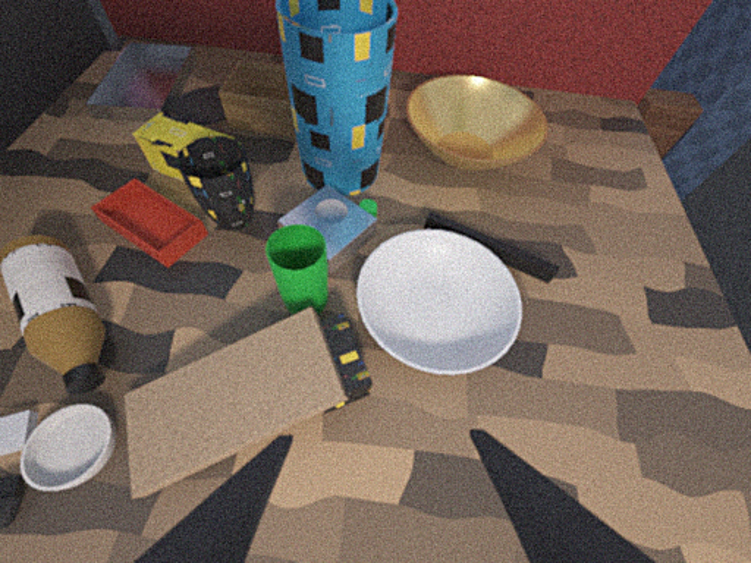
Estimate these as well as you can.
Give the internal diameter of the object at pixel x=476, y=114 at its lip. 20.6 centimetres
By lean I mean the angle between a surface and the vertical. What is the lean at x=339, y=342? 90°
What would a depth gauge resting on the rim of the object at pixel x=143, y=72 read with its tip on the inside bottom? 2.2 centimetres
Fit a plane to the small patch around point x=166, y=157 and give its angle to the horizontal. 90°
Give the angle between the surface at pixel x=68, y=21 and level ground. 90°
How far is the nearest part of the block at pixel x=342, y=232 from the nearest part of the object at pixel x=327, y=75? 1.2 centimetres
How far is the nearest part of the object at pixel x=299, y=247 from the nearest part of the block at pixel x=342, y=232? 1.6 centimetres
